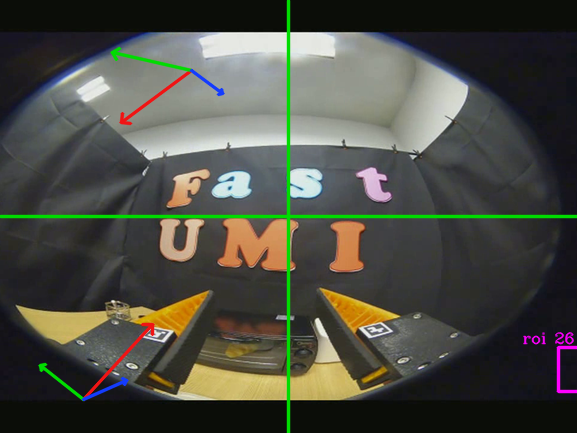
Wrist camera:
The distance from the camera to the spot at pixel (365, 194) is 885 mm.
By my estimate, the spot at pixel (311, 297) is 719 mm from the camera.
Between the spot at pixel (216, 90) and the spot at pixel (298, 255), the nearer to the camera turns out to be the spot at pixel (298, 255).
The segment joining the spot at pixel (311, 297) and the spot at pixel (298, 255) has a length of 206 mm.
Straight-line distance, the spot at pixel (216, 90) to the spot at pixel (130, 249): 1825 mm.
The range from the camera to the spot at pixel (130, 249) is 791 mm.
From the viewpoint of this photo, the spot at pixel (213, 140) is 1666 mm away.
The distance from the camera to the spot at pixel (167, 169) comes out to 1001 mm.
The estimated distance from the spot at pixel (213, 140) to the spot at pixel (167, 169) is 847 mm.
